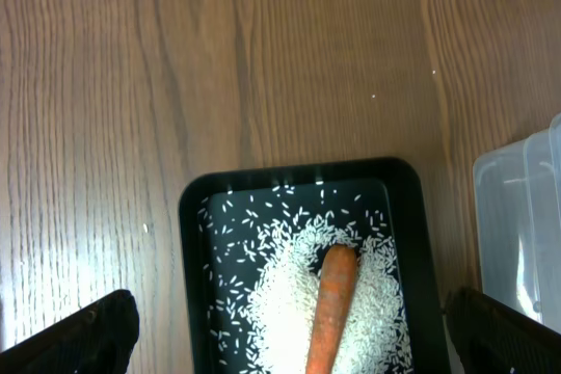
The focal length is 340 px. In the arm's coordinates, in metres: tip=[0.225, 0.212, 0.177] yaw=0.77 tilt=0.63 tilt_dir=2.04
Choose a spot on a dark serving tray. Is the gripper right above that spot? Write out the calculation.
Dark serving tray: at (381, 178)
Going straight down, the gripper lands at: (240, 260)
Error right in the image ≈ 0.121 m
Error up in the image ≈ 0.072 m
Image right, in the arm's axes = (cos(yaw), sin(yaw)) = (cos(0.77), sin(0.77)) = (0.718, 0.696)
Image up, in the arm's axes = (-sin(yaw), cos(yaw)) = (-0.696, 0.718)
Move = error right × image right + error up × image up = 0.121 × (0.718, 0.696) + 0.072 × (-0.696, 0.718) = (0.037, 0.136) m
Target = tip + move = (0.225, 0.212) + (0.037, 0.136) = (0.262, 0.348) m
Length of the move = √(0.037² + 0.136²) = 0.141 m
Lined up (within 0.02 m)? 0.141 ≥ 0.02, so no
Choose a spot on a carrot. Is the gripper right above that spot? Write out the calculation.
Carrot: at (337, 278)
Going straight down, the gripper lands at: (240, 260)
Error right in the image ≈ 0.073 m
Error up in the image ≈ -0.012 m
Image right, in the arm's axes = (cos(yaw), sin(yaw)) = (cos(0.77), sin(0.77)) = (0.718, 0.696)
Image up, in the arm's axes = (-sin(yaw), cos(yaw)) = (-0.696, 0.718)
Move = error right × image right + error up × image up = 0.073 × (0.718, 0.696) + (-0.012) × (-0.696, 0.718) = (0.061, 0.042) m
Target = tip + move = (0.225, 0.212) + (0.061, 0.042) = (0.286, 0.254) m
Length of the move = √(0.061² + 0.042²) = 0.074 m
Lined up (within 0.02 m)? 0.074 ≥ 0.02, so no
